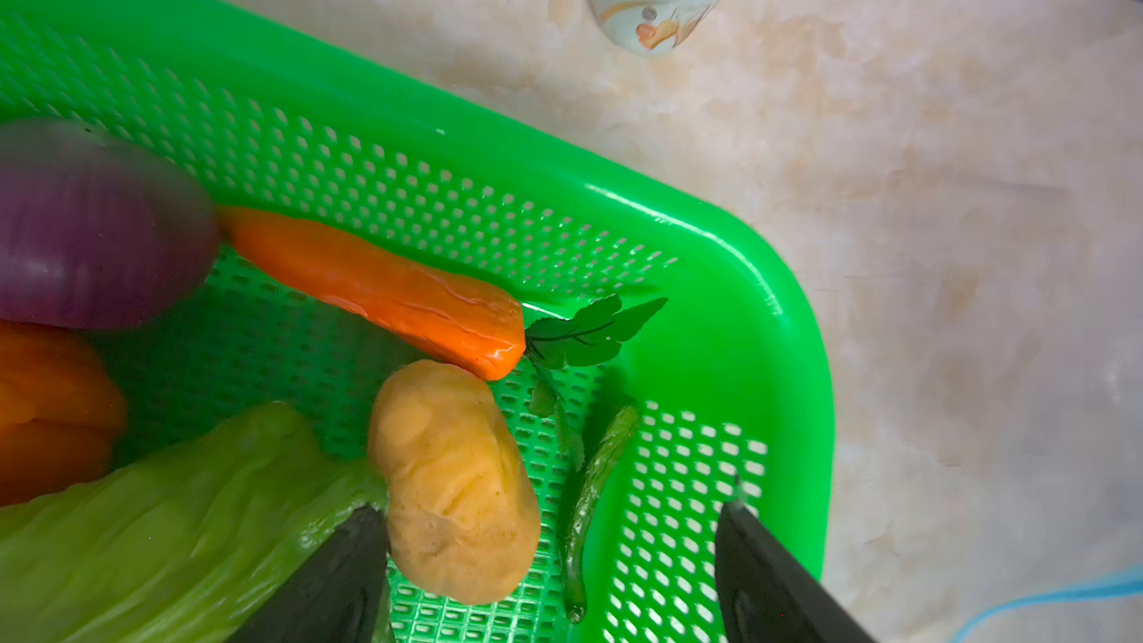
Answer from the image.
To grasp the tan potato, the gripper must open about five centimetres.
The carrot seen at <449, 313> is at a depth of eighteen centimetres.
